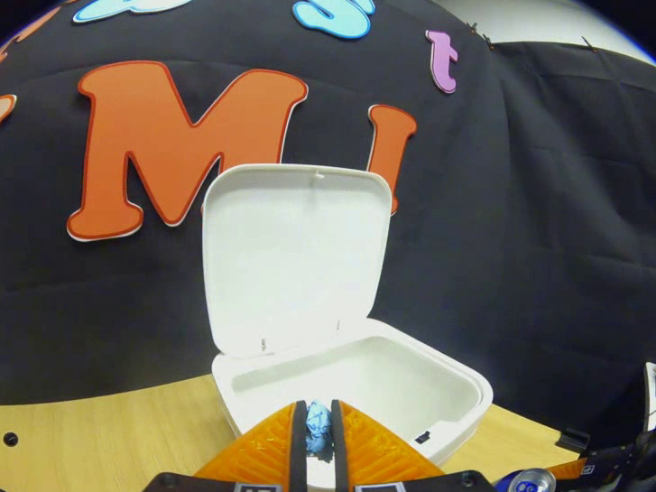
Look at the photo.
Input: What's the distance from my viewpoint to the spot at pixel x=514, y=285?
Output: It's 25.4 inches away.
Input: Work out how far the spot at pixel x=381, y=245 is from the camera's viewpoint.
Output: It's roughly 12.0 inches from the lens.
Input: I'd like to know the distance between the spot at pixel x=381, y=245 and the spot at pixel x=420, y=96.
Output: Just about 22.2 inches.
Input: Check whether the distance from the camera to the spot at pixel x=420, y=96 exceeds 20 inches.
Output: yes
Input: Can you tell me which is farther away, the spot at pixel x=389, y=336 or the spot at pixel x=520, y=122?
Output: The spot at pixel x=520, y=122 is the more distant one.
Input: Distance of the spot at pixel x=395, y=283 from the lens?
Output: The camera is 30.7 inches from the spot at pixel x=395, y=283.
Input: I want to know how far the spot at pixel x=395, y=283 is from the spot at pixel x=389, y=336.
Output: ~19.7 inches
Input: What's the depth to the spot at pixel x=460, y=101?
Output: 26.3 inches.
